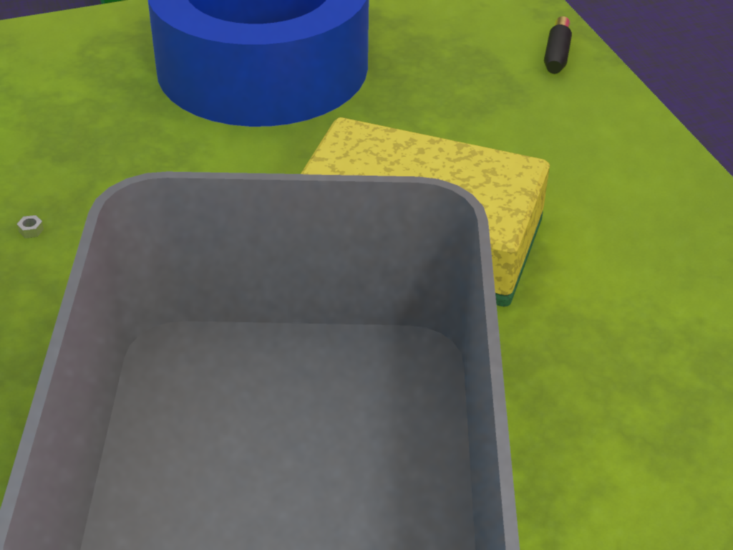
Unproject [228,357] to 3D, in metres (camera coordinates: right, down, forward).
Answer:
(-0.056, 0.033, 0.484)

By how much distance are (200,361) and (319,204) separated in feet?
0.272

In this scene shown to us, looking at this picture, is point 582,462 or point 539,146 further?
point 539,146

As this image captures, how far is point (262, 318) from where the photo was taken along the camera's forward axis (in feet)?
1.632

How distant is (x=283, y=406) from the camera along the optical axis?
0.465 m

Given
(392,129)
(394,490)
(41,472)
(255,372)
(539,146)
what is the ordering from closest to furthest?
(41,472) < (394,490) < (255,372) < (392,129) < (539,146)

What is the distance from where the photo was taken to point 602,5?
209.1 cm

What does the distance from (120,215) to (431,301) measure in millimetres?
129

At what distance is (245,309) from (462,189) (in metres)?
0.108

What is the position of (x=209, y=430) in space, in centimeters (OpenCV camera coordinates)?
(-6.0, 5.9, 45.5)

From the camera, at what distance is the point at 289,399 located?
1.533ft

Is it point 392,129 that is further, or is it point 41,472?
point 392,129

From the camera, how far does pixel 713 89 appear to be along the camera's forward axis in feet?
6.224

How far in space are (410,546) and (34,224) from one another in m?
0.242

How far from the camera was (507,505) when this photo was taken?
0.338 meters

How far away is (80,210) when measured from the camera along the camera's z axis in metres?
0.557

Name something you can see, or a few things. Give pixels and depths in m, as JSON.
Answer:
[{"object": "nut", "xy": [30, 226], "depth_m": 0.548}]

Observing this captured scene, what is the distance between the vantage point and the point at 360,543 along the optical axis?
0.418m
